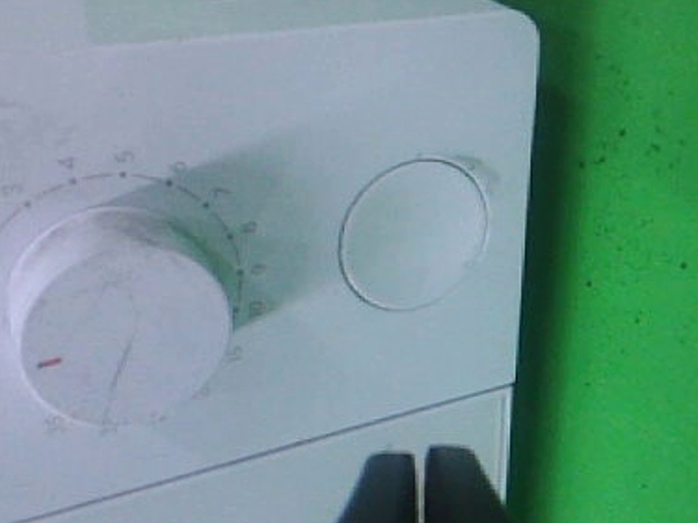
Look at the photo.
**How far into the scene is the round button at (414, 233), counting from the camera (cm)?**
19.6 centimeters

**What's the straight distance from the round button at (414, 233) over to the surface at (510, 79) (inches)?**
1.5 inches

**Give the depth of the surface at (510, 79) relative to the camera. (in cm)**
19.1 centimeters

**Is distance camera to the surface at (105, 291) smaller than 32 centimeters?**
yep

